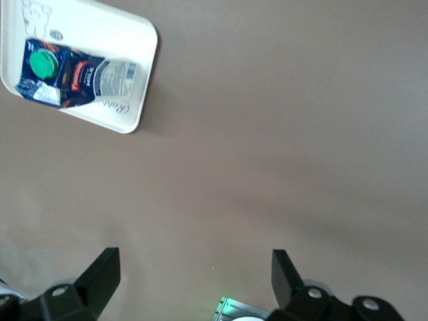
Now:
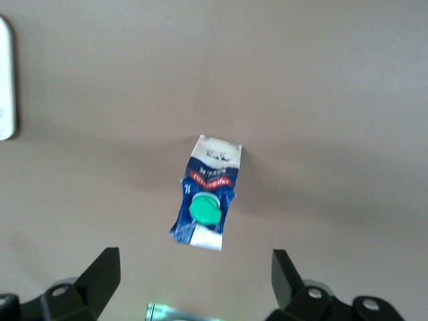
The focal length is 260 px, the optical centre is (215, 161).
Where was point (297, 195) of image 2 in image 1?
[387, 209]
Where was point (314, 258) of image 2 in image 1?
[391, 269]
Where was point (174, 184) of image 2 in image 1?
[274, 188]
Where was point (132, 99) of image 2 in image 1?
[253, 109]
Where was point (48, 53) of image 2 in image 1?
[186, 61]
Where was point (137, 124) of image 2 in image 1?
[253, 131]
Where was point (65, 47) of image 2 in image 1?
[203, 57]
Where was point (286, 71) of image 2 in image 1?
[401, 99]
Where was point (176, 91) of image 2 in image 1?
[296, 106]
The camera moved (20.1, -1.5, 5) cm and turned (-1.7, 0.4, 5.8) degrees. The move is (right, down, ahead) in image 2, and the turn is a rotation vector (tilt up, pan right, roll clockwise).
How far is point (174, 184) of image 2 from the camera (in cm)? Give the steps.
Same point in image 1: (274, 188)
Lens distortion: small
With the camera's turn undone = (274, 188) rotated by (1.7, -0.4, -5.8) degrees = (274, 174)
Disparity in x = 274 - 174 = 100 px
Pixels from centre = 274 - 215 = 59 px
Depth = (focal length × move right - pixels from centre × move ahead) / disparity = (260 × 20.1 - 59 × 5) / 100 = (5226 - 295) / 100 = 4931 / 100 = 49.3 cm
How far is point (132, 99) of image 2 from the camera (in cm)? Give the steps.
Same point in image 1: (253, 109)
Lens distortion: small
With the camera's turn undone = (253, 109) rotated by (1.7, -0.4, -5.8) degrees = (246, 97)
Disparity in x = 246 - 132 = 114 px
Pixels from centre = 246 - 215 = 31 px
Depth = (focal length × move right - pixels from centre × move ahead) / disparity = (260 × 20.1 - 31 × 5) / 114 = (5226 - 155) / 114 = 5071 / 114 = 44.5 cm
